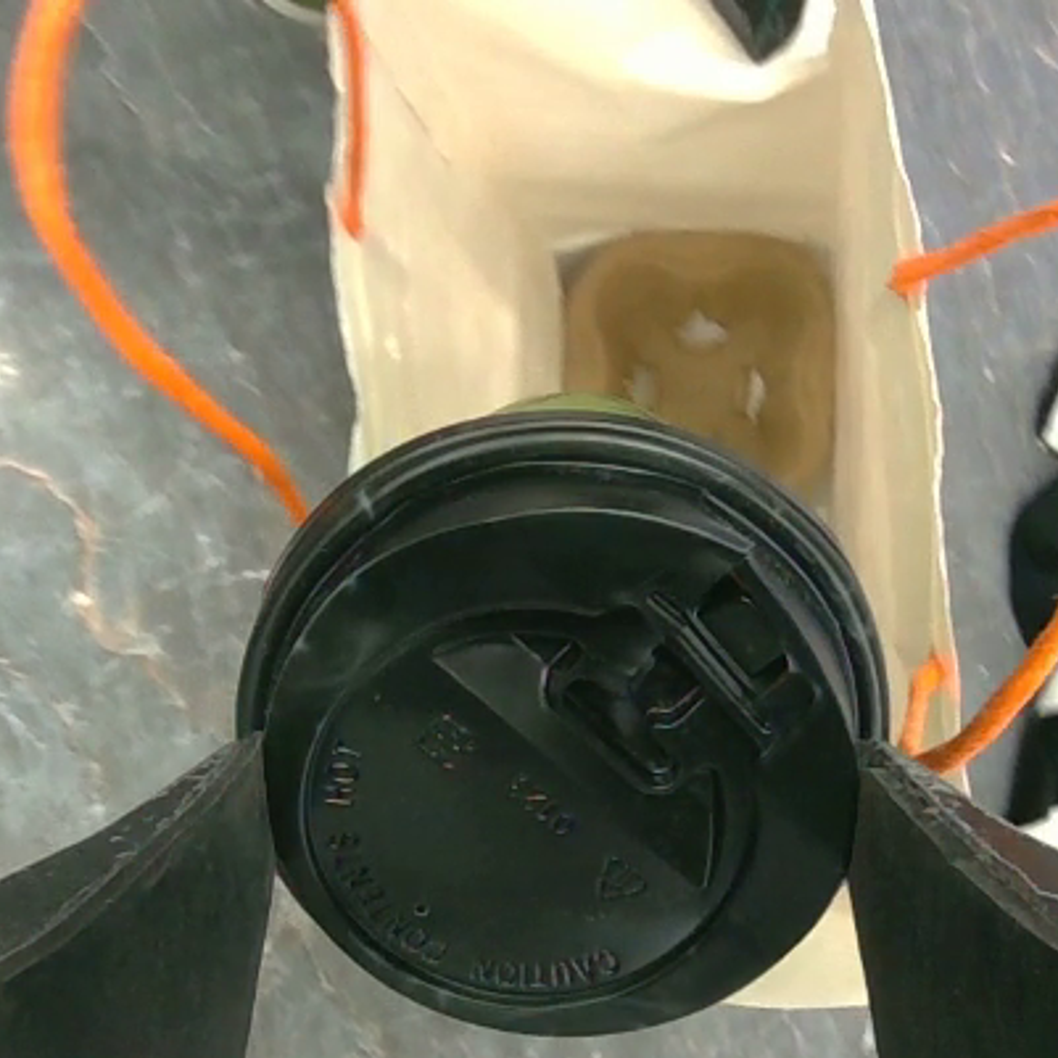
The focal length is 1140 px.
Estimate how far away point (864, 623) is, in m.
0.147
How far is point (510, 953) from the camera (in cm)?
15.6
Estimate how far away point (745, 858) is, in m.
0.150
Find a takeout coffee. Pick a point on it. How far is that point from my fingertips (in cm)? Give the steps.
Where the fingertips would meet: at (562, 765), depth ≈ 15.0 cm
Takeout coffee: at (558, 750), depth ≈ 14.6 cm
Forward = object depth - fingertip depth = 14.6 - 15.0 = -0.4 cm
Right of the fingertips ≈ -0.1 cm
Down from the fingertips ≈ -0.2 cm
Straight-line distance = √(forward² + right² + down²) = √((-0.4)² + (-0.1)² + (-0.2)²) = 0.5 cm
